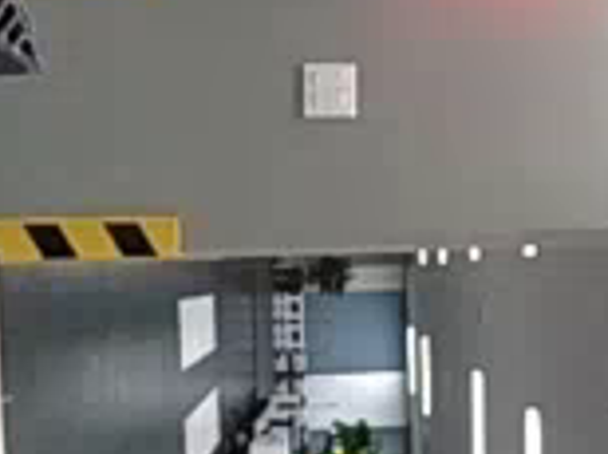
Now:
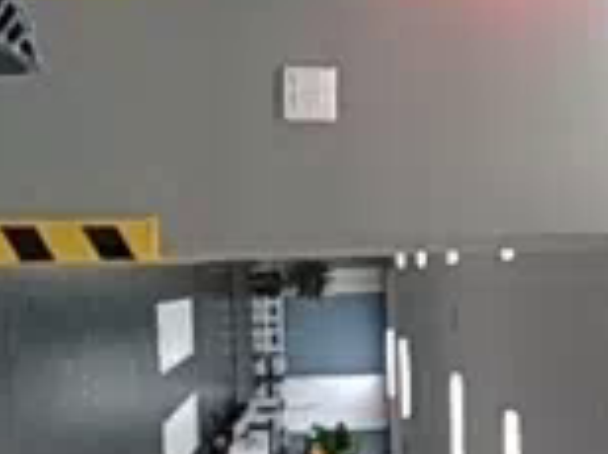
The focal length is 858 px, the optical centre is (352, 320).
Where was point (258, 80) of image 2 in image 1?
[276, 78]
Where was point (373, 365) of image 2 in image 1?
[394, 362]
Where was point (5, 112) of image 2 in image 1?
[27, 110]
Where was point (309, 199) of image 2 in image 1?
[329, 196]
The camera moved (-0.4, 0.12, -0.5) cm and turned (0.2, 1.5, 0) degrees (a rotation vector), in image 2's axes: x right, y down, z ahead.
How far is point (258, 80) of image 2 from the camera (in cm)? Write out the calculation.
In image 1: (276, 78)
Lens distortion: small
Without the rotation = (276, 78) rotated by (-0.2, -1.5, 0) degrees = (253, 81)
Disparity in x = 253 - 258 = -5 px, too small to triangulate
Estimated depth ≈ 199.5 cm
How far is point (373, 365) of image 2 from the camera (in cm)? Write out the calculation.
In image 1: (394, 362)
Lens distortion: small
Without the rotation = (394, 362) rotated by (-0.2, -1.5, 0) degrees = (372, 365)
Disparity in x = 372 - 373 = -1 px, too small to triangulate
Estimated depth ≈ 1170.7 cm
